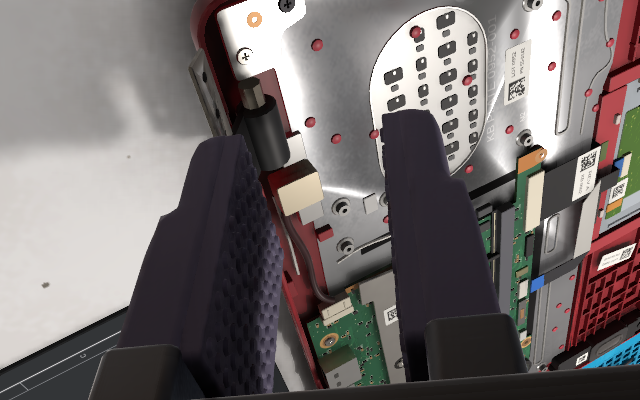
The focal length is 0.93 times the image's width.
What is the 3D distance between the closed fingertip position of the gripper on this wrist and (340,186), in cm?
6.6

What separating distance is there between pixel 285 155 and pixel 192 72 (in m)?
0.04

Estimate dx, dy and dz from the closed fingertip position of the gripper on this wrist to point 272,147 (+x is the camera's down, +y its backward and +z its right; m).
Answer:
(-0.012, -0.030, -0.014)

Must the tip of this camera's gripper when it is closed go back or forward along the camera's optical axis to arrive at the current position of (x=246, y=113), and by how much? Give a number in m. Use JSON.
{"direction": "forward", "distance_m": 0.024}

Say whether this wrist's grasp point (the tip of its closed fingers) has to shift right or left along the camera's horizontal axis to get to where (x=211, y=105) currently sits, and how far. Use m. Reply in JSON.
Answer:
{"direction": "left", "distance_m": 0.027}

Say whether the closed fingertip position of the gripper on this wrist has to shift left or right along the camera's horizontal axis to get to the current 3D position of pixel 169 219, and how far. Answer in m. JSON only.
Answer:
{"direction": "left", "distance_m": 0.028}

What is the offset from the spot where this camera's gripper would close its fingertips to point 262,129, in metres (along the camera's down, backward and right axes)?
(-0.017, -0.026, -0.017)

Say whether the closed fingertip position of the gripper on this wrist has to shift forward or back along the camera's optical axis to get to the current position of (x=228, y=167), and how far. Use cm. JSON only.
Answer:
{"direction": "back", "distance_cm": 1.9}

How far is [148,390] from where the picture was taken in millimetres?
78

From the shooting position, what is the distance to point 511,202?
24.0 centimetres

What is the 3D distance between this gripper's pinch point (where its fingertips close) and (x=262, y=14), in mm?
50

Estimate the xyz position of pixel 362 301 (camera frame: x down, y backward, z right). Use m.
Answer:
(0.039, -0.227, 0.016)

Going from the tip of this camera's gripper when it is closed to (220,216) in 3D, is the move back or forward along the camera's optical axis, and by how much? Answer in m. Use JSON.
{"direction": "back", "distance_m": 0.028}

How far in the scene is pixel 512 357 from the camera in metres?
0.07

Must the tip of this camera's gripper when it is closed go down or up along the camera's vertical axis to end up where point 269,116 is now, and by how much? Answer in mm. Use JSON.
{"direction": "up", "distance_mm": 20}

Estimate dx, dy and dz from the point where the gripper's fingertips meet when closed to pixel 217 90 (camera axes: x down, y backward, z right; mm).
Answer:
(-24, -10, -26)

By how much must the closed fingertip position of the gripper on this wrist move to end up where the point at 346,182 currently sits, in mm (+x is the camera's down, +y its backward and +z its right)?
(-4, -66, 7)

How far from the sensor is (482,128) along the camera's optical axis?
212 millimetres
